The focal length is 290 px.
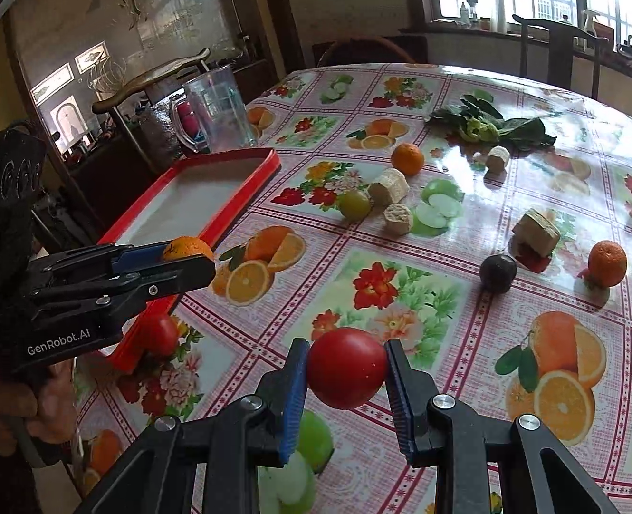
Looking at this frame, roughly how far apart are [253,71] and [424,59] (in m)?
0.94

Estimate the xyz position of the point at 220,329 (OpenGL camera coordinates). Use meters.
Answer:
(-0.074, -0.054, -0.210)

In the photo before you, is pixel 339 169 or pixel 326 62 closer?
pixel 339 169

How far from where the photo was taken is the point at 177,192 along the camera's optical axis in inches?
15.91

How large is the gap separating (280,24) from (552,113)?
1.75 metres

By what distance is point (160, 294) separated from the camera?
13.2cm

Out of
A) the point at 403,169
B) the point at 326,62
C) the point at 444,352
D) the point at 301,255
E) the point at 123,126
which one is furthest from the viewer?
the point at 326,62

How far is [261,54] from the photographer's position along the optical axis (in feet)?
4.53

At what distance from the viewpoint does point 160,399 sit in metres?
0.18

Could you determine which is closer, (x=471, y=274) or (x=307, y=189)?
(x=471, y=274)

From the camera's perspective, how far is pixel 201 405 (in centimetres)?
17.1

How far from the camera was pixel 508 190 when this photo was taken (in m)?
0.24

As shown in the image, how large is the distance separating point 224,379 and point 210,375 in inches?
0.49

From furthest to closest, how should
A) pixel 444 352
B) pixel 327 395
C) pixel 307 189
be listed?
pixel 307 189, pixel 444 352, pixel 327 395

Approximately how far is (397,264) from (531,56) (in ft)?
4.67

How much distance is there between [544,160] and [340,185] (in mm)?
247

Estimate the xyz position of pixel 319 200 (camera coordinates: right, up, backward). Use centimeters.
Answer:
(0.3, 5.6, -29.1)

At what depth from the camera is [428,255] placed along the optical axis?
0.688 feet

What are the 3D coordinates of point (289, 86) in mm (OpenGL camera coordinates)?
(-60, 334, -503)

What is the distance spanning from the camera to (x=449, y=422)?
62mm

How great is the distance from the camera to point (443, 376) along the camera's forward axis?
0.478ft

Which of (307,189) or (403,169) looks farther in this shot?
(307,189)

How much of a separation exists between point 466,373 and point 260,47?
1.82 metres
